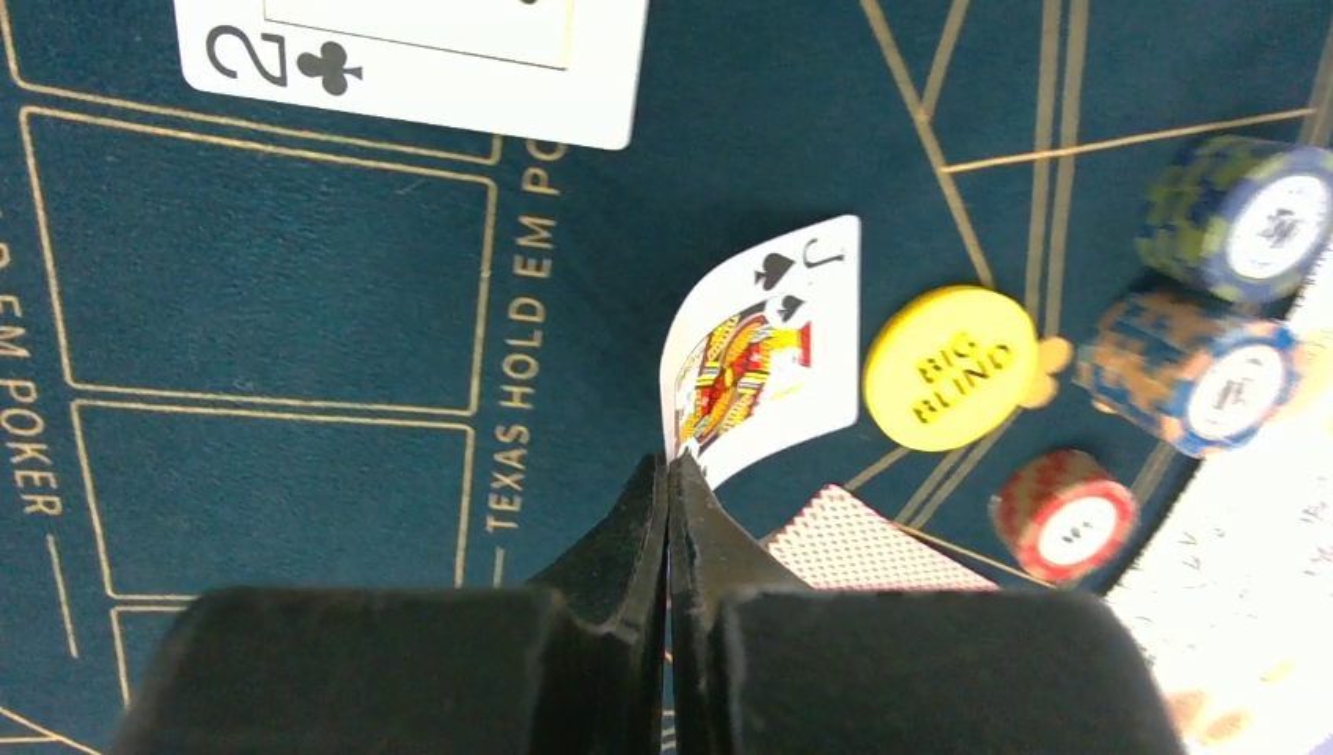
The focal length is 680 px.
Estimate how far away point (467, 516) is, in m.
0.19
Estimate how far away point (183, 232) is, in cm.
14.3
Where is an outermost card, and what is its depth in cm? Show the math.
Position in the image: (497, 66)
Opposite edges: (184, 74), (637, 74)
Span in pixels = 637 − 184 = 453 px
Actual span ≈ 8.9 cm
Depth = focal length × actual span / span in pixels = 680 × 8.9 / 453 = 13.4 cm
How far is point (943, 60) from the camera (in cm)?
15.9
